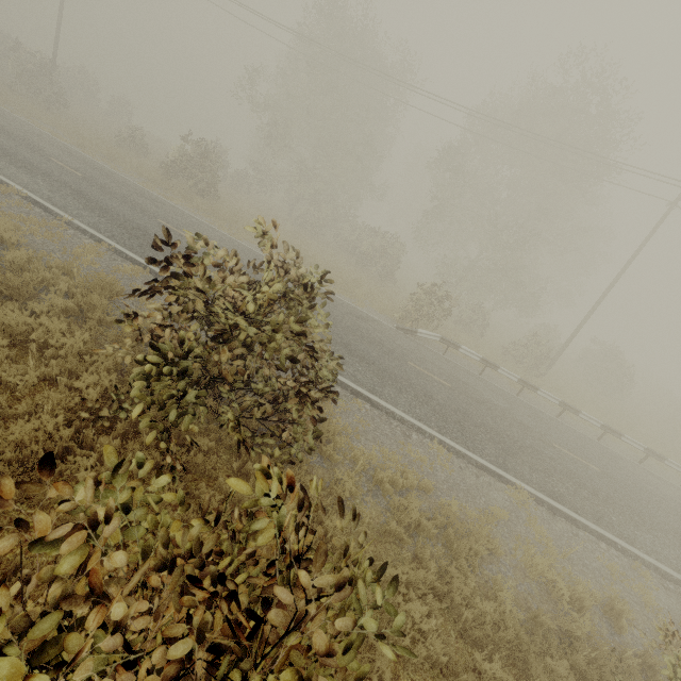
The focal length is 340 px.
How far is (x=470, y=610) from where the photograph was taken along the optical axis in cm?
512

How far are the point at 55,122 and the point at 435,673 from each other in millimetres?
31949

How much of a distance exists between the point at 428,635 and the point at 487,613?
117cm

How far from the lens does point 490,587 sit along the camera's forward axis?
5.96 meters

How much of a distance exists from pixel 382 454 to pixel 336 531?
2.73 m

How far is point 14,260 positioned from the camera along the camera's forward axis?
732 centimetres

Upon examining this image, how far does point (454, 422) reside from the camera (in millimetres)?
10242

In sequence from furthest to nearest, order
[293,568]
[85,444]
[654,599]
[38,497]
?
[654,599]
[85,444]
[38,497]
[293,568]

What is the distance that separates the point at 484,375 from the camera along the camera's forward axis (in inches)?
661

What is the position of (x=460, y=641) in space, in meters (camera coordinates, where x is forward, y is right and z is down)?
(5.06, 1.78, 4.47)

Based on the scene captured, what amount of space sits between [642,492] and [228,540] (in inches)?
606

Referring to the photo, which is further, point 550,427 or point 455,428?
point 550,427

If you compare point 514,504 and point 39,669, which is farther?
point 514,504

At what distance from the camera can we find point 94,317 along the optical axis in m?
6.94

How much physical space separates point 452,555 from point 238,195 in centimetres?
2982

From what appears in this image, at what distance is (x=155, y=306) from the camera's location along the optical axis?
4.62 metres

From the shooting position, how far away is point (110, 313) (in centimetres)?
736

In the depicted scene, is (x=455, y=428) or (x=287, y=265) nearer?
(x=287, y=265)

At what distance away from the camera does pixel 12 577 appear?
11.4 feet

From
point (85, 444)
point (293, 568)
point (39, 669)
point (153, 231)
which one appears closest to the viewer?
point (39, 669)

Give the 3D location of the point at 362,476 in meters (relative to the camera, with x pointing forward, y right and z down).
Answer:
(6.74, 0.43, 2.69)

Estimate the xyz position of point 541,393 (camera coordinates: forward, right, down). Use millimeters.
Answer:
(15586, 9181, 2411)
